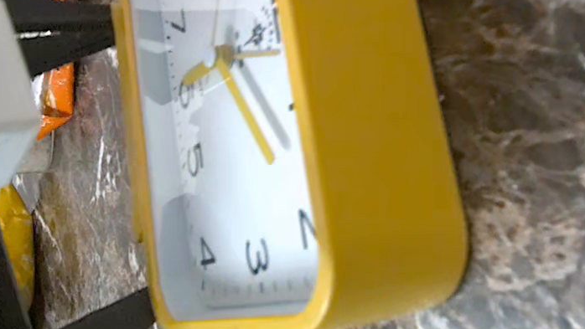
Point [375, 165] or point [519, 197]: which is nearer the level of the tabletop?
Point [519, 197] is lower.
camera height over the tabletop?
It's 0.113 m up.
